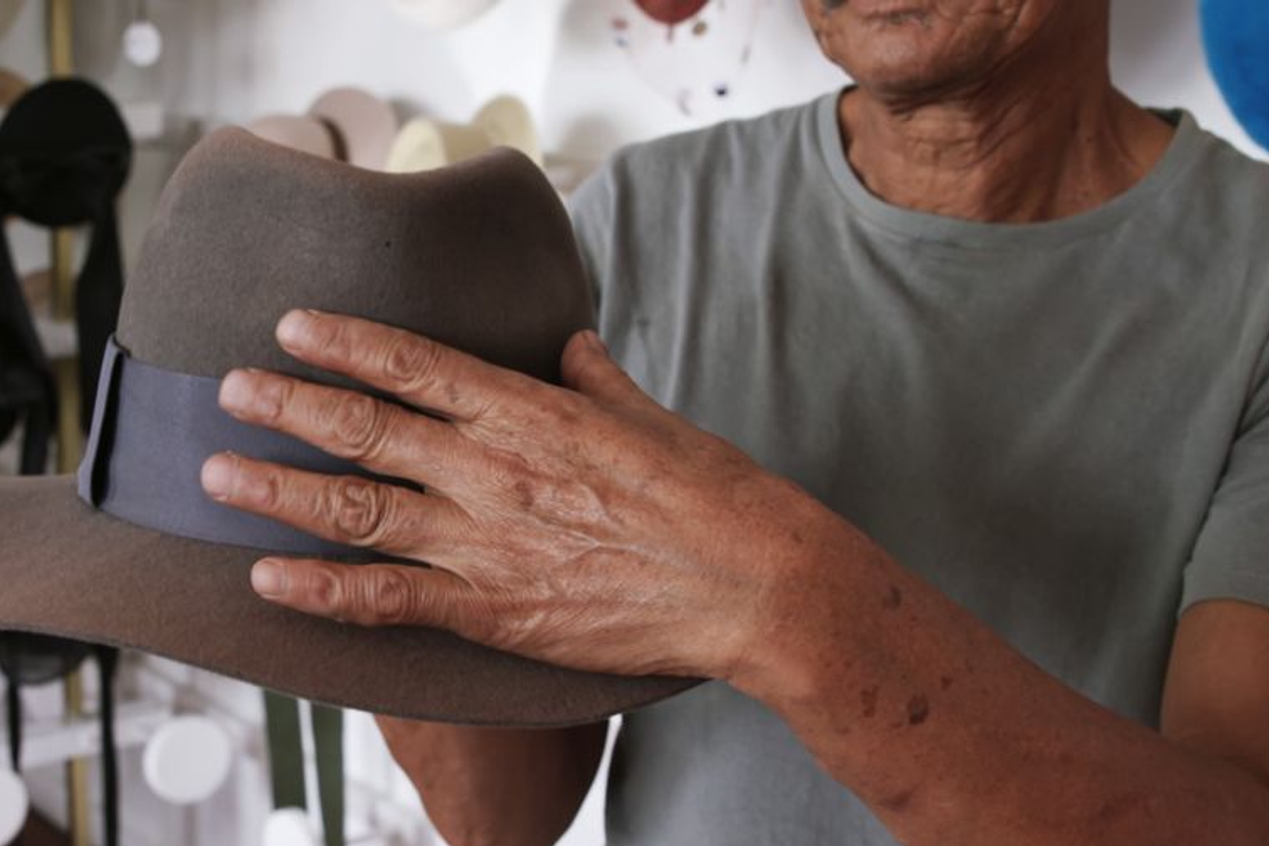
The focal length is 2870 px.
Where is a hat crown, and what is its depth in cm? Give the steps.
Position in the image: (352, 256)
Endpoints: (142, 256), (580, 259)
Apparent size = √((580 - 142)² + (259 - 256)²) = 438 px
Real size ≈ 15.3 cm
Depth = focal length · real size / apparent size = 2870 · 15.3 / 438 = 100.3 cm
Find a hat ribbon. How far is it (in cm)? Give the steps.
Position in the image: (173, 456)
Endpoints: (98, 412), (373, 554)
Apparent size = √((373 - 98)² + (554 - 412)²) = 309 px
Real size ≈ 10.9 cm
Depth = focal length · real size / apparent size = 2870 · 10.9 / 309 = 101.2 cm
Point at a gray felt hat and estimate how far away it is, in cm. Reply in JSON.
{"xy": [175, 419], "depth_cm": 99.9}
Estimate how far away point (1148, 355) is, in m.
1.115
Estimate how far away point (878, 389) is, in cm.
116.2
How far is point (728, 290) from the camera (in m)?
1.196
